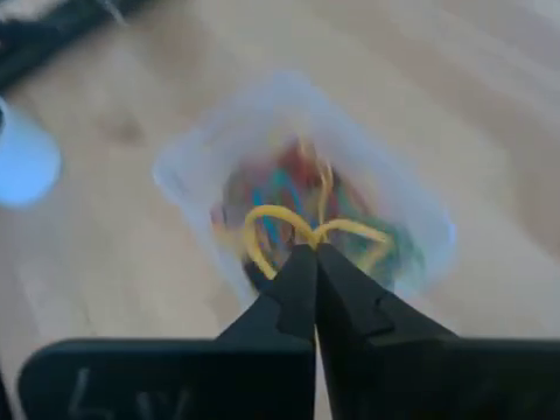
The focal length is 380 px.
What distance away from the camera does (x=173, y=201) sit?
1.216 ft

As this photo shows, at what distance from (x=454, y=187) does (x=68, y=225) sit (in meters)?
0.37

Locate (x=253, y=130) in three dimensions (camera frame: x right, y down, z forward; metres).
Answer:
(-0.027, -0.082, 0.387)

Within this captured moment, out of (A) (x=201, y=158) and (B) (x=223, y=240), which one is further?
(A) (x=201, y=158)

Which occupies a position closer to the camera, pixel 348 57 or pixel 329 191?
pixel 329 191

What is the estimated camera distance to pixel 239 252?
0.33 metres

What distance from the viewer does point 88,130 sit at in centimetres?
43.2

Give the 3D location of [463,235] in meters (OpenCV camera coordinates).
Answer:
(0.147, 0.020, 0.305)

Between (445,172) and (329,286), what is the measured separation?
28.6cm

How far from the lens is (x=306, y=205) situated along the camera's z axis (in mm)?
336

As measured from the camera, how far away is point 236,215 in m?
0.35

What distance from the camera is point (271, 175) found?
35.9cm

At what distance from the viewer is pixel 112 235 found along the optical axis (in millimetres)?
369

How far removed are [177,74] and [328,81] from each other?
0.18 metres

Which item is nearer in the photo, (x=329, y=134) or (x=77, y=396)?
(x=77, y=396)

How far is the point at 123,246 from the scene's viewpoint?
0.36 m

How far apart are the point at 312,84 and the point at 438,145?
143mm
